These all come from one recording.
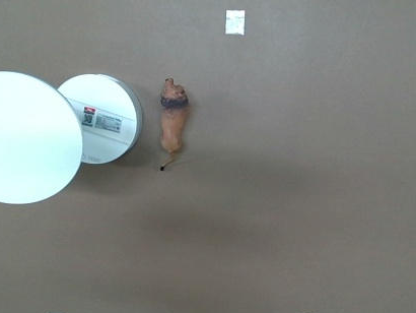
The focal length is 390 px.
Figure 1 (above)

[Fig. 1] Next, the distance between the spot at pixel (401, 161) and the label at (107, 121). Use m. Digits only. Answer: 0.41
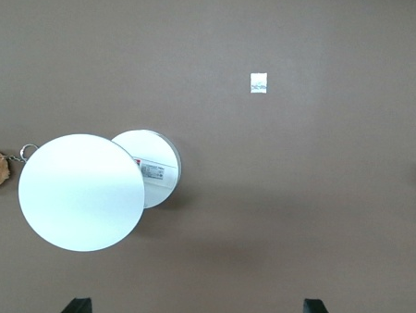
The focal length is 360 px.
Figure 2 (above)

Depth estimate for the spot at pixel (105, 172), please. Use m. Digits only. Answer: 0.35
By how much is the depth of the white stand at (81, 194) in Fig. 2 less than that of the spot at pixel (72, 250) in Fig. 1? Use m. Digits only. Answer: 0.24
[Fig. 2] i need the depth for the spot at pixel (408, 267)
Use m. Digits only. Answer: 0.56
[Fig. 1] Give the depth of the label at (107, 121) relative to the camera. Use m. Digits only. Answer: 0.52
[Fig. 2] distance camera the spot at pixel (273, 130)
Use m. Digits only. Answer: 0.55
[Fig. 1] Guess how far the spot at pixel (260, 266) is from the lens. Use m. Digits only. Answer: 0.58
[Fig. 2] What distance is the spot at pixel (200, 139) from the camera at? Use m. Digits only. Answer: 0.56
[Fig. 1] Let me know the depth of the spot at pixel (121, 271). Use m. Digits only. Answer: 0.59
